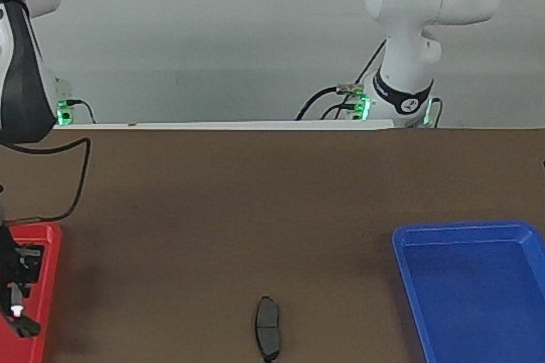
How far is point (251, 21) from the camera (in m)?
1.77
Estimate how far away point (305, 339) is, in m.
0.98
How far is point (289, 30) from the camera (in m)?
1.81
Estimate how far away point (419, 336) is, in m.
0.97
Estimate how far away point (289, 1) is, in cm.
172.3
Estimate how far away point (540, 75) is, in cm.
197.7
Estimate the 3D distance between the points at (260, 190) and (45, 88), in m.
0.53
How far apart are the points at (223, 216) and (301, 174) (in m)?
0.18
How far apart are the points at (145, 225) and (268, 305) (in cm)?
26.9
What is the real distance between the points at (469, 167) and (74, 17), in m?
1.15
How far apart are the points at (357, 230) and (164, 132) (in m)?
0.43
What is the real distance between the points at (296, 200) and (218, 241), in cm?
17.3
